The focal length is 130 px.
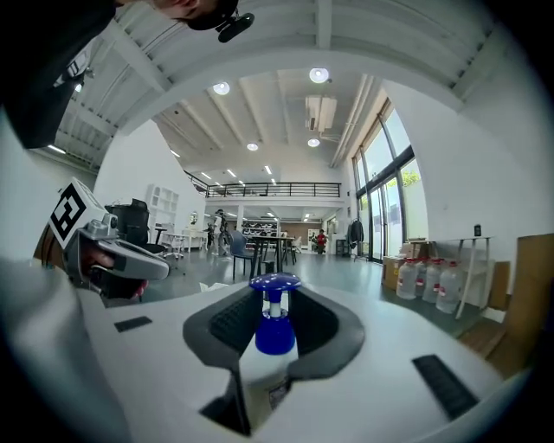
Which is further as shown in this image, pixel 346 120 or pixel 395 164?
pixel 346 120

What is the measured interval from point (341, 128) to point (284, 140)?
3.077 meters

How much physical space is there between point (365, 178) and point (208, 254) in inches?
235.95

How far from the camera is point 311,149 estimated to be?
6327 mm

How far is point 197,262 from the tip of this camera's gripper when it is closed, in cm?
339.3

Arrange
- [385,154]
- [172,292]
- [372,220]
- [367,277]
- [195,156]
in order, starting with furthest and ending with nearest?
[195,156] > [372,220] > [385,154] > [367,277] > [172,292]

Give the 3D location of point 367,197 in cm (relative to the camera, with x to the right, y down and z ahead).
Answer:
(307.6, -73.3, 397.0)

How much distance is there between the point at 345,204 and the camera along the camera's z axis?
559.0 centimetres

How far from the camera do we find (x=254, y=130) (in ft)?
19.287

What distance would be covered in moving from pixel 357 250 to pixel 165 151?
758.0 cm

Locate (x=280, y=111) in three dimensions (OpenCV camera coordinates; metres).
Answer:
(0.109, -4.582, 4.618)

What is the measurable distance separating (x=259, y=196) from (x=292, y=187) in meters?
1.779

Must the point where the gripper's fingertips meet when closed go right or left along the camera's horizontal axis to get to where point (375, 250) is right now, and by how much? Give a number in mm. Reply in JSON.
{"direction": "right", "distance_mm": 3102}

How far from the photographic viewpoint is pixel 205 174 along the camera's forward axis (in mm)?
8056

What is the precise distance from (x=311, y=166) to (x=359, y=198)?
313.4 cm

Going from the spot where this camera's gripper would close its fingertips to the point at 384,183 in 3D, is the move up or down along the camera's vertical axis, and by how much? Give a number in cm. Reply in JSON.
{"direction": "up", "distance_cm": 106.0}

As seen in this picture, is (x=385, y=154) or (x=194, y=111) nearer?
(x=385, y=154)

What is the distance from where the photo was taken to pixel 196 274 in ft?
6.300

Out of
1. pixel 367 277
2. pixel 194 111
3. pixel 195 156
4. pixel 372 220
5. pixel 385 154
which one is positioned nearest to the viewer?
pixel 367 277

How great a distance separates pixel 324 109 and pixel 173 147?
27.971ft

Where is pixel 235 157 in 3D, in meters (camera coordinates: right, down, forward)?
(-2.541, -3.713, 7.193)

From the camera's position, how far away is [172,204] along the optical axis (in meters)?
3.487

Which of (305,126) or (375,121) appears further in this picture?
(305,126)

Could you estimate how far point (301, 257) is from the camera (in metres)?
4.819

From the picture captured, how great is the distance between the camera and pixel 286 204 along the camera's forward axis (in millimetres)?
6414

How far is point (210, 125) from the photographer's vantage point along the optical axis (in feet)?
17.762

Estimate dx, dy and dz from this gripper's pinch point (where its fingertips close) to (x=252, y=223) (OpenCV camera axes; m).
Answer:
(-1.370, 0.199, 6.717)
